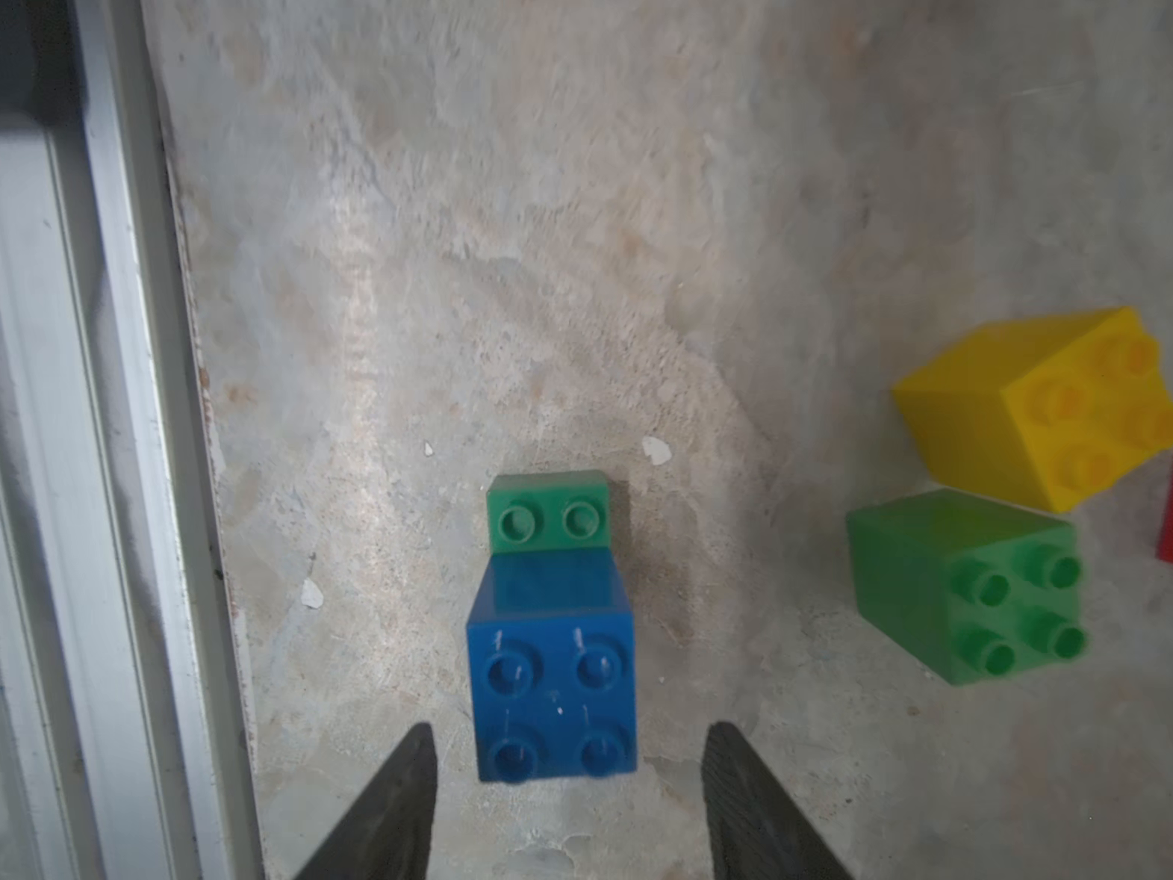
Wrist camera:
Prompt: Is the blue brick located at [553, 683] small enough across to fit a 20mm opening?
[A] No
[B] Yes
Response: [A] No

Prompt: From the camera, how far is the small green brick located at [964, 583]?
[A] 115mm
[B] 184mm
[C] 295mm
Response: [A] 115mm

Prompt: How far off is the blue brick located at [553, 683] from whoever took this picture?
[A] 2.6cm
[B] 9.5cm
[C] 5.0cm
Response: [B] 9.5cm

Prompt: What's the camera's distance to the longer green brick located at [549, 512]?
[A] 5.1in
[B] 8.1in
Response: [A] 5.1in

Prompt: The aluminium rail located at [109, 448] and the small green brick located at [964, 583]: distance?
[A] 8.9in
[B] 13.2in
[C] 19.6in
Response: [A] 8.9in

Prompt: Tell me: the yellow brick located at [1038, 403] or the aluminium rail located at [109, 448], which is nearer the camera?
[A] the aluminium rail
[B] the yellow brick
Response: [B] the yellow brick

